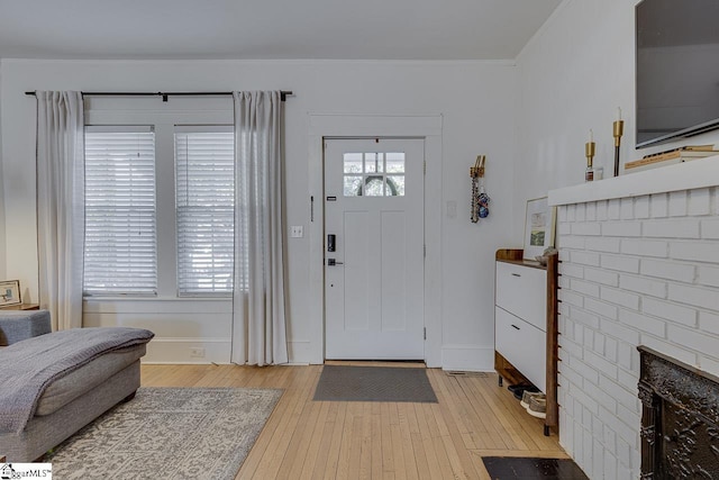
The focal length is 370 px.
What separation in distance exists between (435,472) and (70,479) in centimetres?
176

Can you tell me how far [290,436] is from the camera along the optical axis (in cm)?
221

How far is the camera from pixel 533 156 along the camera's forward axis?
292 centimetres

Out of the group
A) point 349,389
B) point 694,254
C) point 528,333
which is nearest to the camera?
point 694,254

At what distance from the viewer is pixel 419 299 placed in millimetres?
3340

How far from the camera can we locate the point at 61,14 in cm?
256

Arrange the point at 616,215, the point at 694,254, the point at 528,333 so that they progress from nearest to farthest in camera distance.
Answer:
the point at 694,254
the point at 616,215
the point at 528,333

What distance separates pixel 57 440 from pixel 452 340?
275 cm

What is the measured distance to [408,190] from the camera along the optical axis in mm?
3320

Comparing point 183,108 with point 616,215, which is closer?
point 616,215

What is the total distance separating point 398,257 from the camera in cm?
334

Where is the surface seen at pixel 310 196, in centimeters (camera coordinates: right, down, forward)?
(-43, -39, 331)

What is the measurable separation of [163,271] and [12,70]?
7.24 feet

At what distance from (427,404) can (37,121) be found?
3.98 meters

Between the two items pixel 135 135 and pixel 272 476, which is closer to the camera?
pixel 272 476

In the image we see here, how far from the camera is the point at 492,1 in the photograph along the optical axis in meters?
2.42

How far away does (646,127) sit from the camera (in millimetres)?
1638

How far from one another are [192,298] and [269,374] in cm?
98

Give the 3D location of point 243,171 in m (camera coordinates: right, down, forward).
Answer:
(-1.01, -0.59, 3.24)

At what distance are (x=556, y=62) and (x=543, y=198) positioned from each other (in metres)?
0.93

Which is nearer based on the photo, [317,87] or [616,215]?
[616,215]

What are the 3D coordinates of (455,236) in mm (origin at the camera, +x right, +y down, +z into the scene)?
(844, -30, 3285)

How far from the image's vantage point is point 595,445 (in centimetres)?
174
